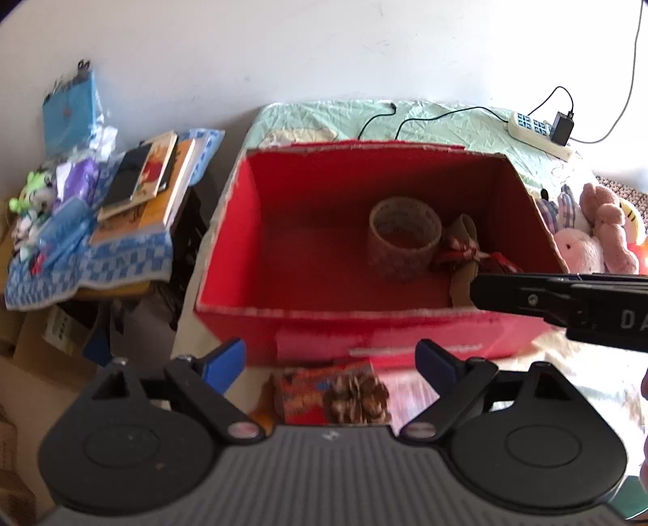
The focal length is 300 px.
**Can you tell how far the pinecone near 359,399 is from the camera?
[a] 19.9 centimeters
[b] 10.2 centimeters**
a

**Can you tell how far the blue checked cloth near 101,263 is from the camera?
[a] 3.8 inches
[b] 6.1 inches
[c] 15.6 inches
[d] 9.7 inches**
c

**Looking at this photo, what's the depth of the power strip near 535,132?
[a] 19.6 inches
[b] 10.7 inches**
a

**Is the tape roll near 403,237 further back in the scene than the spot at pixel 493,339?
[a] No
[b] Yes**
b

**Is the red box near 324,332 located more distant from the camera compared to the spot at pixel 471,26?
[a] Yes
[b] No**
b

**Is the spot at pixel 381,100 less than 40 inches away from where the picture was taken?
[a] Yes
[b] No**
a

